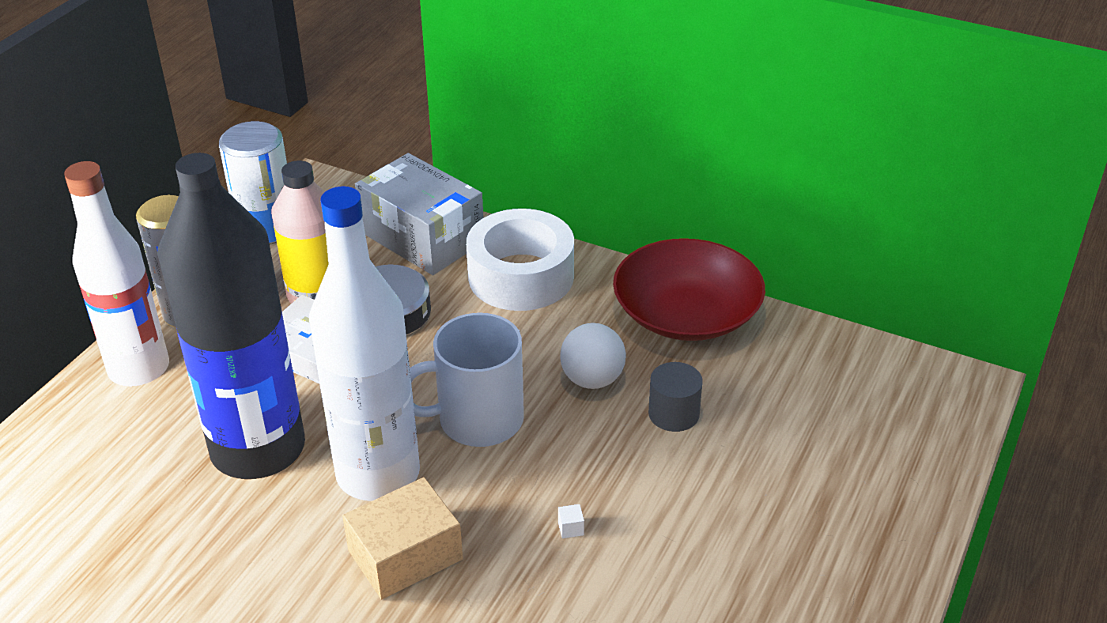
is the bottle @ (300,232) more distant from the lens than the cube @ (571,521)
(Y/N)
Y
Estimate how far from the lens the bowl @ (689,288) is. [m] Round it. Tell me briefly.
Somewhere near 1.4 metres.
Depth of the box @ (402,537) from the viewer, in m? Round it. Answer in a sentence.
It's about 1.1 metres away.
Who's closer to the camera, point (182,113) or point (246,128)? Tell me briefly.
Going with point (246,128).
What distance is there between the bottle @ (300,232) and the box @ (402,537), in m? Round it. Tell me briefly.
Best guess: 0.4 metres.
Give an estimate of the distance between the cube @ (571,521) and point (26,130). [m] Round it. Tell me briefly.
Straight line: 0.8 metres.
how far behind point (334,253), depth-wise, is point (55,384), in m? Round it. Answer in a sentence.
That's about 0.3 metres.
Checking: how far is point (526,323) from my camera right now, in m? Round it. Tell me briefly.
1.3 metres or so.
